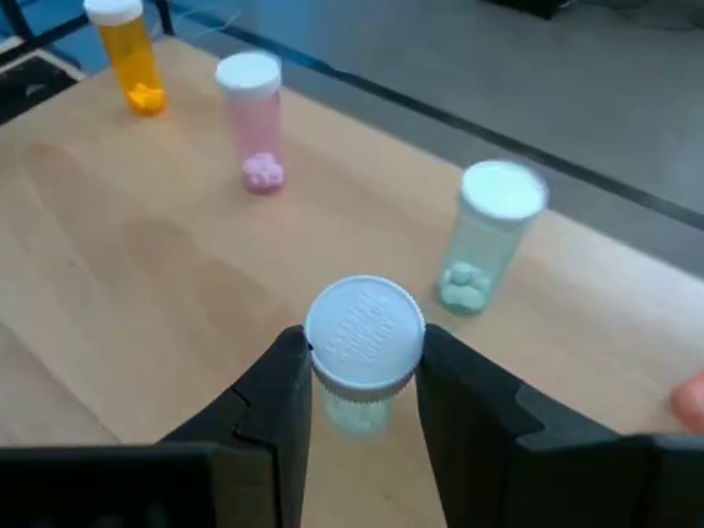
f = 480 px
- Now find how far the spot at pixel (43, 429) is from the teal bottle at (363, 352). Give it in cm. Roughly is fine.
- About 31 centimetres
- Let me know the depth of the teal bottle at (363, 352). Give it in cm. Roughly is fine.
- About 10 centimetres
- If I'm looking through this camera, how far away is the spot at pixel (147, 110)? Give it in cm. Roughly is fine.
- About 27 centimetres
- What is the depth value of the spot at pixel (691, 176)? Give it in cm. Roughly is fine.
- About 171 centimetres
- depth from camera for the spot at pixel (338, 261)
Give it in cm. Roughly is fine.
- About 21 centimetres
- In the actual world, the spot at pixel (147, 110) is how far from the spot at pixel (622, 222)? Give it in cm. Roughly is fine.
- About 164 centimetres
- If I drew a straight line from the spot at pixel (176, 154) to the spot at pixel (338, 261), how long would it be? Give it in cm. Roughly is fine.
- About 11 centimetres
